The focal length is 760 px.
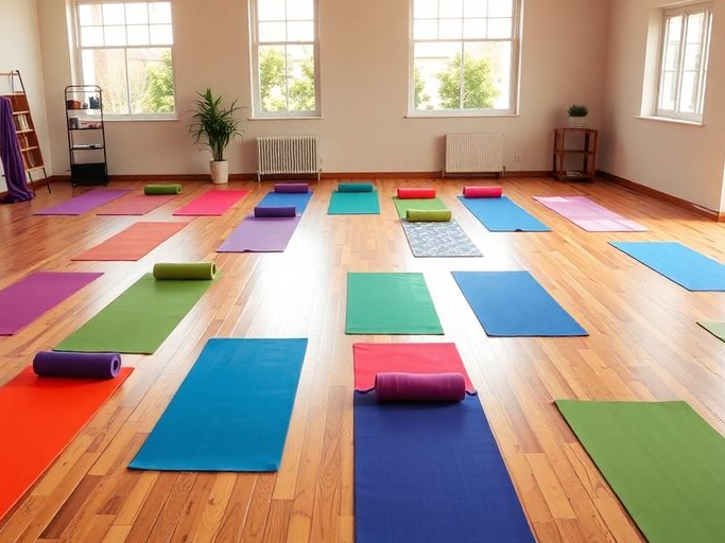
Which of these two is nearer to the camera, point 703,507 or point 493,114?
point 703,507

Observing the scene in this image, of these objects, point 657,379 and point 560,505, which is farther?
point 657,379

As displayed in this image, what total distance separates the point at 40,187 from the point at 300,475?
8.06 meters

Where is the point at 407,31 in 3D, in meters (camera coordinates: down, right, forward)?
(-2.98, 0.55, 9.42)

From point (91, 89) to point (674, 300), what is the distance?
784 cm

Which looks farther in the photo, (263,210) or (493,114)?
(493,114)

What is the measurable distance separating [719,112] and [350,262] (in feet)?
12.6

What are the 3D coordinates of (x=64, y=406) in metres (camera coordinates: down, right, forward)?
(0.56, -1.24, 3.07)

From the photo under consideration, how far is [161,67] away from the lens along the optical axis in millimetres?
9637

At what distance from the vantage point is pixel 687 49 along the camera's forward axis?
310 inches

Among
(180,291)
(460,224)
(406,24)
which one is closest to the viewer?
(180,291)

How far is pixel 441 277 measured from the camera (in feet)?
16.8

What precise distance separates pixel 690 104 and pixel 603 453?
6139 millimetres

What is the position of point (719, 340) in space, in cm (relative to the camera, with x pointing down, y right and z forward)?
(35, 180, 393)

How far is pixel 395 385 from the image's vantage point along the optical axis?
3.07 meters

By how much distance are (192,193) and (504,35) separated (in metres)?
4.39

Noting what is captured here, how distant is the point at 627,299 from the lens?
465 centimetres

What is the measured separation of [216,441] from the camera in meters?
2.79

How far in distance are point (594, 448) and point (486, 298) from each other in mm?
1907

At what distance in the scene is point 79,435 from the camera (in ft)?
9.38

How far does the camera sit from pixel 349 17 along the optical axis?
9.40 m

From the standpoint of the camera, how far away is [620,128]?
9.28 m

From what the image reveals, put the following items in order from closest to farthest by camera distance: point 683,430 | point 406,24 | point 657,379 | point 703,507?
point 703,507
point 683,430
point 657,379
point 406,24
